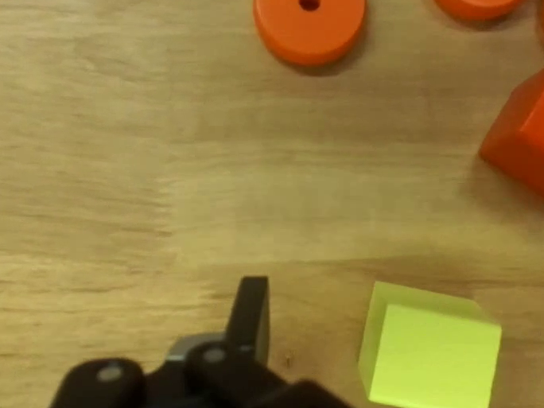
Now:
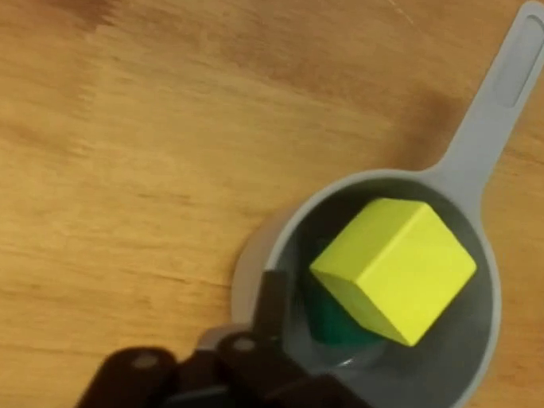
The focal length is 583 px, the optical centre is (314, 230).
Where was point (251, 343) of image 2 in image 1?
on the gripper
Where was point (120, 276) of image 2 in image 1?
out of view
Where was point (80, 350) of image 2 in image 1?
out of view
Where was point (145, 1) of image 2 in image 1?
out of view
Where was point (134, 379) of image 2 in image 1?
on the gripper
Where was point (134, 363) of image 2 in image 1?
on the gripper
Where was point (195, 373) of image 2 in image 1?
on the gripper
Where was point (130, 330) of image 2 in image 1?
out of view
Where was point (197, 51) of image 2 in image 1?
out of view
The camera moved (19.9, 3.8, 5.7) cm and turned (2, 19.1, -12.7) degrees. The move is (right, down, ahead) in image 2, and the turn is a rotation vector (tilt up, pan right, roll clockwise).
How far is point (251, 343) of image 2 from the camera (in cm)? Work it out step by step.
In image 1: it moves with the camera, so can't triangulate
Depth by eye ≈ 11.9 cm
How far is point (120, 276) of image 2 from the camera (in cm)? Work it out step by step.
In image 1: out of view, so can't triangulate
Depth by eye ≈ 20.6 cm
